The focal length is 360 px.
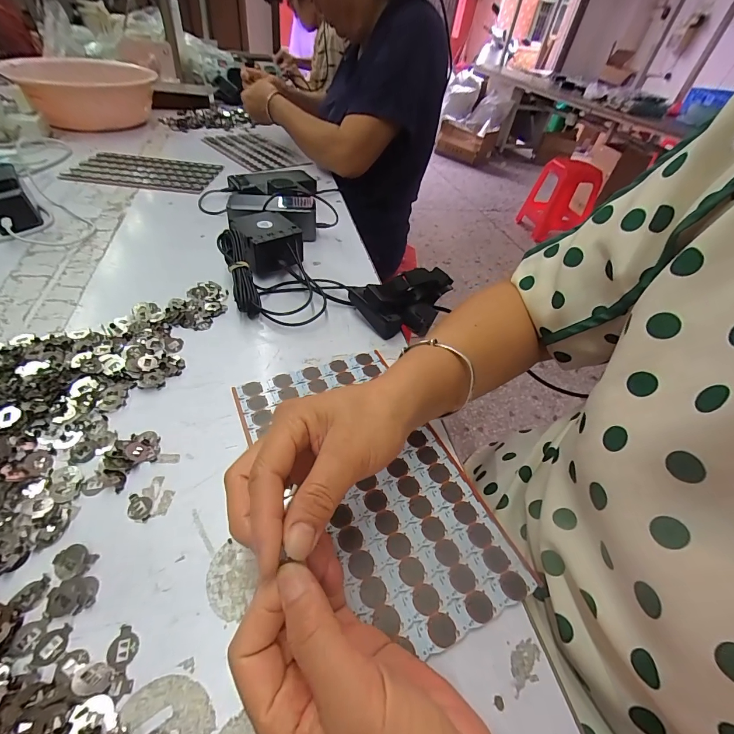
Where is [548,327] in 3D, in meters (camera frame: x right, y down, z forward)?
(0.156, -0.034, 0.316)

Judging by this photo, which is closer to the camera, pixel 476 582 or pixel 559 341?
pixel 476 582

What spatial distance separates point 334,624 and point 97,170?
2.903 feet

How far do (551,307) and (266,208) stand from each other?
407mm

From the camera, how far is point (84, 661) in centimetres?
19.8

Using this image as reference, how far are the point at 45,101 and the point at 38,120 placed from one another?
4.3cm

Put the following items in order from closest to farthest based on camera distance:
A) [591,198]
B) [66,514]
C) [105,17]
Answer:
[66,514], [105,17], [591,198]

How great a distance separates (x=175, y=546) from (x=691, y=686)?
0.287m

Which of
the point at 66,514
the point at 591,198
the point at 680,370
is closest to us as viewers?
the point at 680,370

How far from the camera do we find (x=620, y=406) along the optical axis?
0.721ft

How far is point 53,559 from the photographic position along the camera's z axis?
228mm

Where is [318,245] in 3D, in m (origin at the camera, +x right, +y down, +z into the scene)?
(-0.076, -0.188, 0.553)

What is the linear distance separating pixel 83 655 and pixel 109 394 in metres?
0.196

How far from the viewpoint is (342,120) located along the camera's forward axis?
2.272ft

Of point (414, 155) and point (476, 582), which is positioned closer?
point (476, 582)

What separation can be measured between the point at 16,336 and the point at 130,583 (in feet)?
0.979

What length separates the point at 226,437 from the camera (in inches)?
12.14

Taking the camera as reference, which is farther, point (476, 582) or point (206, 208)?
point (206, 208)

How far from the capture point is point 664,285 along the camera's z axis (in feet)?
0.705

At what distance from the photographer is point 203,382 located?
348mm

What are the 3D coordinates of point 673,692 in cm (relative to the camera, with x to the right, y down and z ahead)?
(14.0, 14.9, 17.0)

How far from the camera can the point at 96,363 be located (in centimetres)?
33.3

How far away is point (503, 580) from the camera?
0.253m
